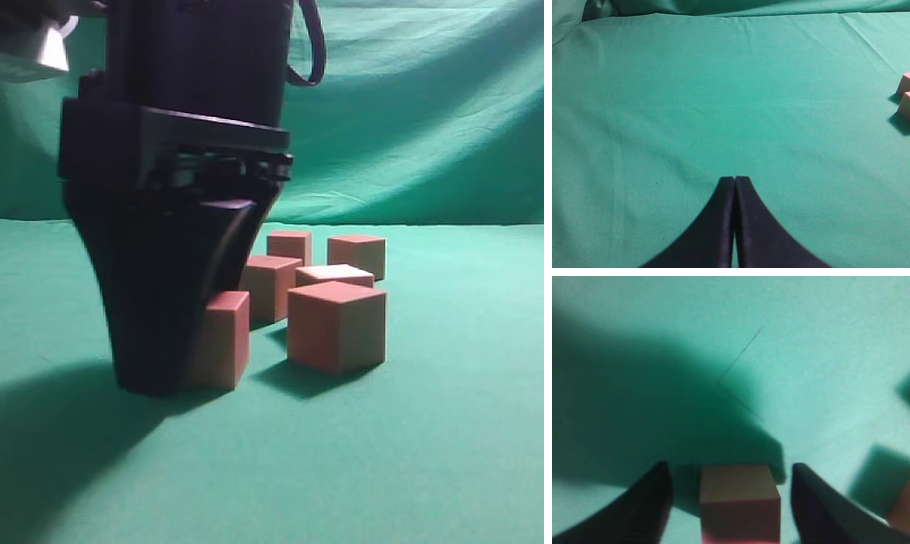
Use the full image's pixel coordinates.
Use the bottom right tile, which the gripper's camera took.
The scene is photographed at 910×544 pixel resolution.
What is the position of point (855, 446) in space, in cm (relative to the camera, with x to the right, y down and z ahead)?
(5.8, 2.2, 13.0)

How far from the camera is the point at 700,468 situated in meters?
0.130

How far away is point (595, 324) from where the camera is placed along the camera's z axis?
4.55 inches

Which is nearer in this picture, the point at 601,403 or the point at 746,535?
the point at 746,535

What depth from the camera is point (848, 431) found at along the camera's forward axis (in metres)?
0.128

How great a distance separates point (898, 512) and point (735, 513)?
0.087 meters

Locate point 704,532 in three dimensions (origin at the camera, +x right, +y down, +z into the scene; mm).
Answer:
(-10, 48, 99)

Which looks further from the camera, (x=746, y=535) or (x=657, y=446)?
(x=657, y=446)

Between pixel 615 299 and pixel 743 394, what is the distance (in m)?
0.067

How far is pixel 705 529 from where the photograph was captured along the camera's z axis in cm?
9.9

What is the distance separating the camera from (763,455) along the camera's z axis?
0.424 ft

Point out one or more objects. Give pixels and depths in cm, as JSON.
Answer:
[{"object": "table", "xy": [821, 360], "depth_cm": 12.1}]

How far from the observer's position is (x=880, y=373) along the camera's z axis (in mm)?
123

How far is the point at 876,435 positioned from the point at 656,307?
114 millimetres

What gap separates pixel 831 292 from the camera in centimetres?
11.5

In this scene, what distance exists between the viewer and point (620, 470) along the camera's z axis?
12.9 centimetres

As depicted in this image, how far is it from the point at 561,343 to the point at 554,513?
0.082 metres
